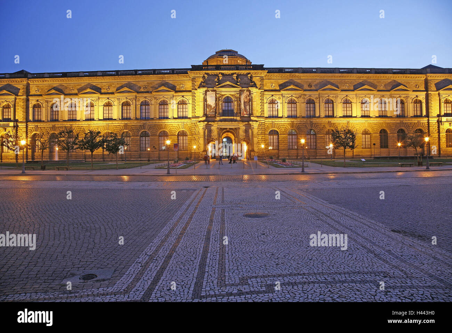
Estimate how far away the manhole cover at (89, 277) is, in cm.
471.5
